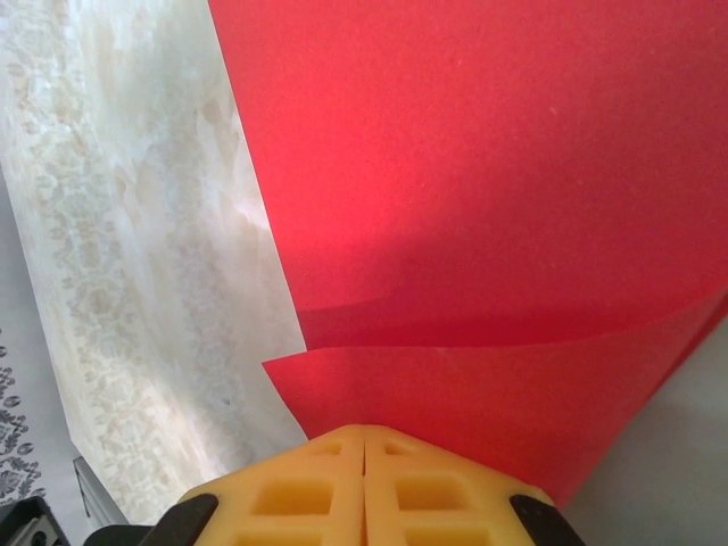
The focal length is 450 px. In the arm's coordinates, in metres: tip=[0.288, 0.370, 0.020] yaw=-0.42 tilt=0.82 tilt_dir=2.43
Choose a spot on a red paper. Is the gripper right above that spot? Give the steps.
Red paper: pixel (535, 412)
Going straight down, the gripper lands at: (397, 429)
Offset right in the picture ~ 0.032 m
Offset up in the picture ~ 0.017 m
Picture right, in the arm's axes = (cos(yaw), sin(yaw)) = (cos(-0.42), sin(-0.42)) = (0.913, -0.408)
Picture up, in the arm's axes = (-sin(yaw), cos(yaw)) = (0.408, 0.913)
Move = offset right * picture right + offset up * picture up = 0.032 * (0.913, -0.408) + 0.017 * (0.408, 0.913) = (0.036, 0.002) m
Goal = tip + move = (0.288, 0.370) + (0.036, 0.002) = (0.324, 0.372) m
Distance to move = sqrt(0.036**2 + 0.002**2) = 0.036 m
Lined up (within 0.02 m)? 0.036 >= 0.02, so no
